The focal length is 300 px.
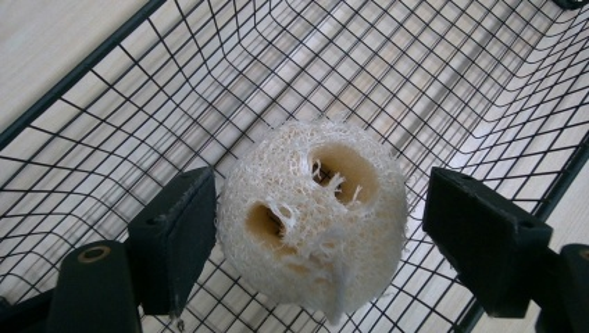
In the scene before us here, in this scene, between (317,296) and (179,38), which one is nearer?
(317,296)

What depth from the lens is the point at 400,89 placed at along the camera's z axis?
0.19 m

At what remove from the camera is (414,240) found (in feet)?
0.58

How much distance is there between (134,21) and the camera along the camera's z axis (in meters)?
0.10

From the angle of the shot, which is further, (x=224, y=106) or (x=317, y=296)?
(x=224, y=106)

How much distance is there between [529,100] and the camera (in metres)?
0.20

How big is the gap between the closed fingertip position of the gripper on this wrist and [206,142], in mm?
86

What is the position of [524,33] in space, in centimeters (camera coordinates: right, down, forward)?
(15.5, -9.0, 20.2)

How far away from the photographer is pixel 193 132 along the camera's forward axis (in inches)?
6.79

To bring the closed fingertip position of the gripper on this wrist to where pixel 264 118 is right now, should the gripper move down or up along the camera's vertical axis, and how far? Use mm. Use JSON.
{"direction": "up", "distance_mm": 36}

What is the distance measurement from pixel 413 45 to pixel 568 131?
0.12 meters

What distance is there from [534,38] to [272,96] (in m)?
0.18

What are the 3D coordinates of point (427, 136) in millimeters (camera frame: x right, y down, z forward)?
(82, -19, 186)

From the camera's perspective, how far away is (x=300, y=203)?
78mm

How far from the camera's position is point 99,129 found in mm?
168

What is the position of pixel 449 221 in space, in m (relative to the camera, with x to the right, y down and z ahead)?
(0.043, 0.015, 0.084)

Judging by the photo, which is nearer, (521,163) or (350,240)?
(350,240)

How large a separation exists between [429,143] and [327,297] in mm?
132

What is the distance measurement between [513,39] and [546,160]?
0.08m

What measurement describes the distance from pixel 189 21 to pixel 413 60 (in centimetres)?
13.9

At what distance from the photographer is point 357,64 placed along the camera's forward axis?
7.31 inches

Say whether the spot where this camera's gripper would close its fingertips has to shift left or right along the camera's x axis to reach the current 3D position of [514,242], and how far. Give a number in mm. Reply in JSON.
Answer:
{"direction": "right", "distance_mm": 37}

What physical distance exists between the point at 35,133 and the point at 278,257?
164 mm

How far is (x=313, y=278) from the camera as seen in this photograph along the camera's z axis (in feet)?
0.30

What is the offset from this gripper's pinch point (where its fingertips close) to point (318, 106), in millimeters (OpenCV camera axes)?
(5, -44, 67)
